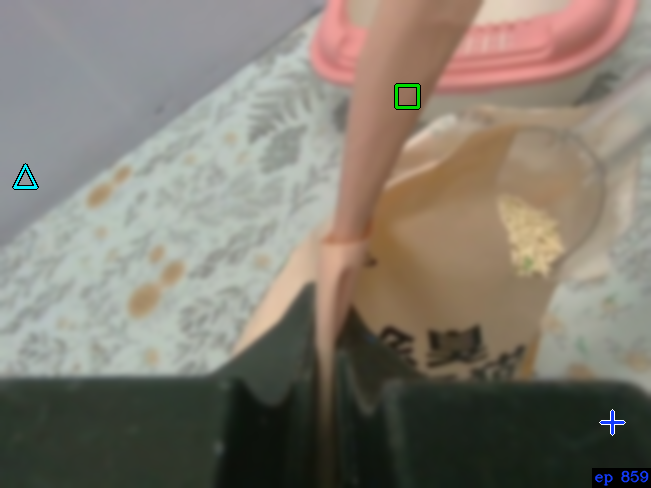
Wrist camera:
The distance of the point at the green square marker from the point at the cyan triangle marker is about 67.7 cm.
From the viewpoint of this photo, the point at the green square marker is 8.5 cm away.
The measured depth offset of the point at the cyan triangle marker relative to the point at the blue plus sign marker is 58.8 cm.
